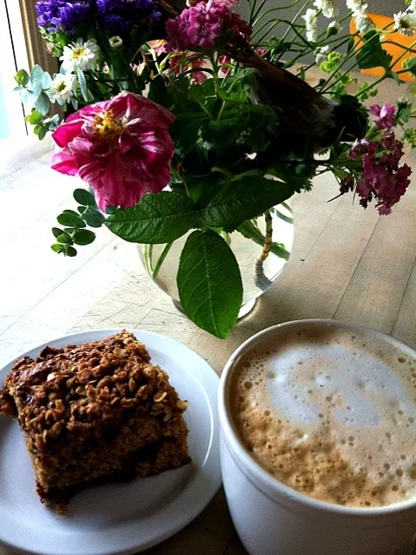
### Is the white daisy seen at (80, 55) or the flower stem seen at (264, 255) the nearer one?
the white daisy

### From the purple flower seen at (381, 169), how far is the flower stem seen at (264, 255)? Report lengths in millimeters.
152 mm

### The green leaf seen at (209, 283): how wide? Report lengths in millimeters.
41 mm

